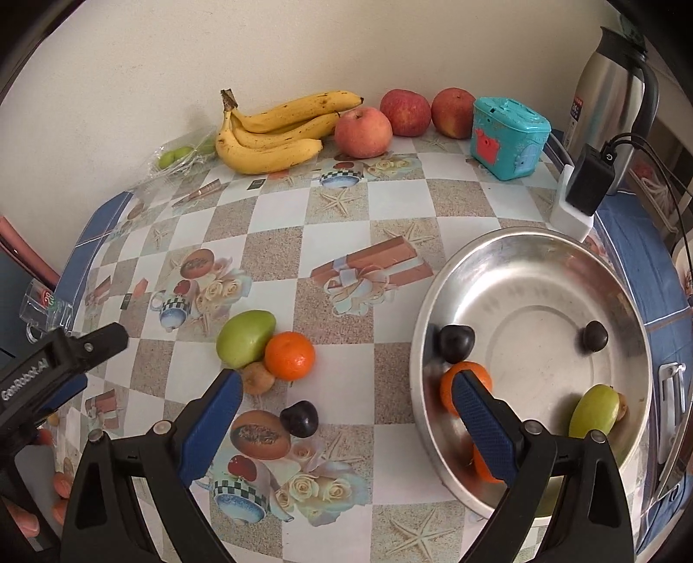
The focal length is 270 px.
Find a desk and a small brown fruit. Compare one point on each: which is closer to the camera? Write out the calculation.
Desk: pixel (390, 243), depth ≈ 23.7 cm
Small brown fruit: pixel (258, 378), depth ≈ 18.0 cm
Depths: 18.0 < 23.7
Closer: small brown fruit
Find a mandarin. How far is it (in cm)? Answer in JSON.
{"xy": [289, 356], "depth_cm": 17.5}
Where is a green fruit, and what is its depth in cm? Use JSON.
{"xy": [245, 338], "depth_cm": 18.3}
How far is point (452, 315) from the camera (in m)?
0.189
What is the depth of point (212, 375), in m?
0.208
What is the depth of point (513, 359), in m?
0.173
